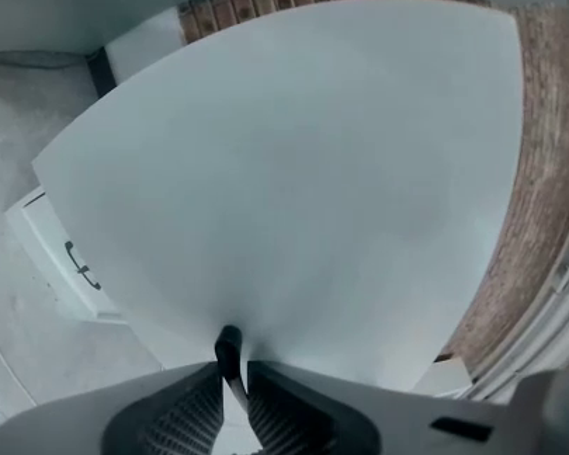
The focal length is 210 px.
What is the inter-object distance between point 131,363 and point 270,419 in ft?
2.415

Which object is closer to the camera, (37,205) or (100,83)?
(37,205)

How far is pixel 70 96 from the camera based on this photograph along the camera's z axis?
1.361ft

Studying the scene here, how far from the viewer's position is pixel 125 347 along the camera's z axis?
0.488 meters

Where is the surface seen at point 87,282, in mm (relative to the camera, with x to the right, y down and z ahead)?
(-391, 105, 301)

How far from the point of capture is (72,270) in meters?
0.284

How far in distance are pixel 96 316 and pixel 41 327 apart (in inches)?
5.60

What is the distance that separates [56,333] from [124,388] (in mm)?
547

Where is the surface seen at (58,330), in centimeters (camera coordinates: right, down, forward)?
(-52.3, 23.7, 28.3)

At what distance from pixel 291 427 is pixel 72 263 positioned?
1.524 feet

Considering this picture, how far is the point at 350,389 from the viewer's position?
0.067 meters

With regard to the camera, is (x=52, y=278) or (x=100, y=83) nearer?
(x=52, y=278)

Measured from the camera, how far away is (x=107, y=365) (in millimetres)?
392

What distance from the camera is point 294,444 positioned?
0.196ft

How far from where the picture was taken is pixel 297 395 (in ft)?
0.216

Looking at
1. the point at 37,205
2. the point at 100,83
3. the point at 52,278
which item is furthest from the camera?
the point at 100,83

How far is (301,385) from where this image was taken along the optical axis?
7.3cm

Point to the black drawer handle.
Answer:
(226,348)
